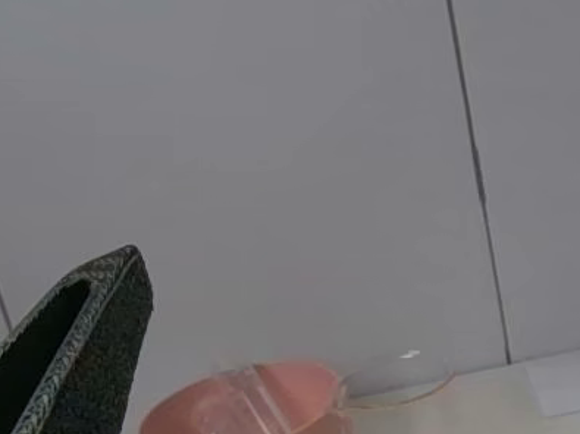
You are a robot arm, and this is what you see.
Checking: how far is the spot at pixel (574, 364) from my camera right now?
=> 29.3 inches.
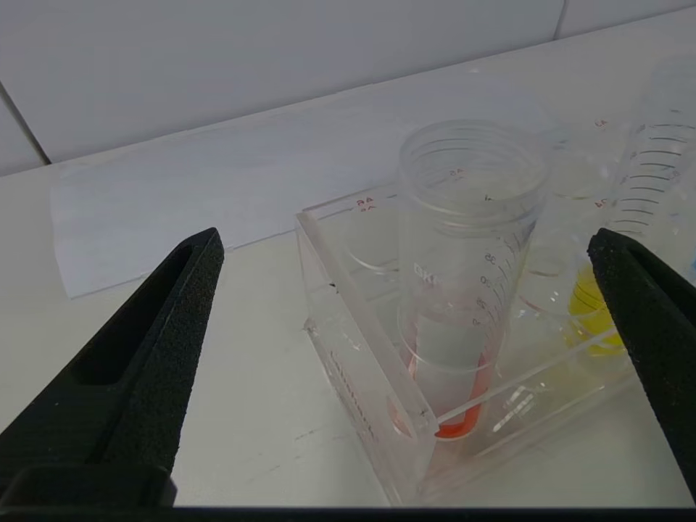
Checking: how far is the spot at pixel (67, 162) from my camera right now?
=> 11.4 inches.
